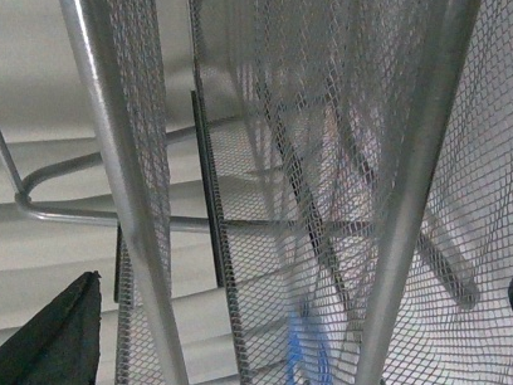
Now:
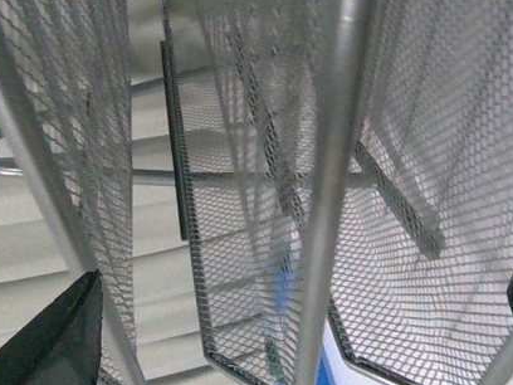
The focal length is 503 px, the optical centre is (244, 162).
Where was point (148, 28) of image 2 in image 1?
[178, 79]
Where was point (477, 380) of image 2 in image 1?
out of view
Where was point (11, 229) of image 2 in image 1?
[34, 272]
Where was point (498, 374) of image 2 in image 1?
out of view
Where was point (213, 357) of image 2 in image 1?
out of view
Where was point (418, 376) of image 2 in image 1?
out of view
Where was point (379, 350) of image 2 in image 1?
out of view
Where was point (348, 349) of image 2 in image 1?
out of view
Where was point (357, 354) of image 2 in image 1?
out of view
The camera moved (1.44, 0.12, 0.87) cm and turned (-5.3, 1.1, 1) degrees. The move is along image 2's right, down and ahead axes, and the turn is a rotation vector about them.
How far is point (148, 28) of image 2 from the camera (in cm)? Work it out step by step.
In image 1: (178, 79)
Lens distortion: small
Without the rotation = (178, 79) rotated by (5.3, -1.1, -1) degrees = (165, 31)
Parallax in x = 165 - 148 = 17 px
Pixels from centre = 165 - 244 = -79 px
Depth = (focal length * move right - pixels from centre * move ahead) / parallax = (503 * 1.44 - (-79) * 0.87) / 17 = (724.32 - (-68.73)) / 17 = 793.05 / 17 = 46.6 cm
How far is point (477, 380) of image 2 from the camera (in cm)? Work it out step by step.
In image 1: out of view, so can't triangulate
Depth by eye ~ 16.1 cm
